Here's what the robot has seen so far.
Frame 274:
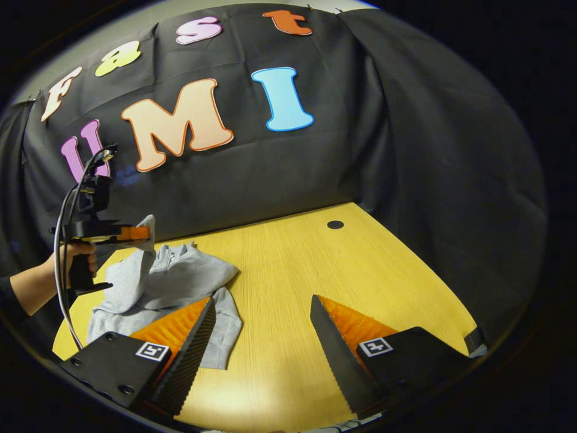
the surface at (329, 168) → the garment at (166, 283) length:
67 cm
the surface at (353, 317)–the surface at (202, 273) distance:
41 cm
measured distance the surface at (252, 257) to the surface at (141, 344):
48 cm
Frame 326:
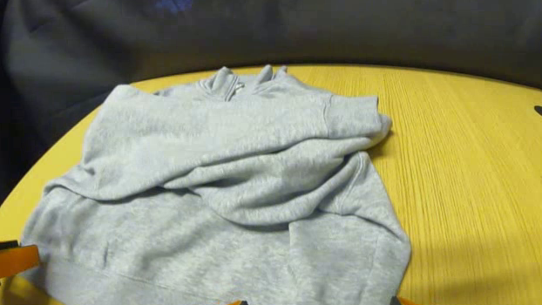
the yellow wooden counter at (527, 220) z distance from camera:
17 cm
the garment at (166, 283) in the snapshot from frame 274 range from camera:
40 cm
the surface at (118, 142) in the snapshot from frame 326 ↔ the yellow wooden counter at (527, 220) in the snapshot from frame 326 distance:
46 cm
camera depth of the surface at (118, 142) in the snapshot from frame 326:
32 cm
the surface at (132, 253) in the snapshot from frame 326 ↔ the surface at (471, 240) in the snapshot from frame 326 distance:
30 cm
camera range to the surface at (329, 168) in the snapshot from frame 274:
67 cm
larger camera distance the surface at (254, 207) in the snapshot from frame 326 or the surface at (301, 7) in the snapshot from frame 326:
The surface at (301, 7) in the snapshot from frame 326
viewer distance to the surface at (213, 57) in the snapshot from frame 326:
61 cm
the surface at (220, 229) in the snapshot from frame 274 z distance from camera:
71 cm
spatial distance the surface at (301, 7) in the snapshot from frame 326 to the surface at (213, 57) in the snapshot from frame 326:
23 cm
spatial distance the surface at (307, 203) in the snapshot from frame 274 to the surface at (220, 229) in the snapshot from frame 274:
35 cm
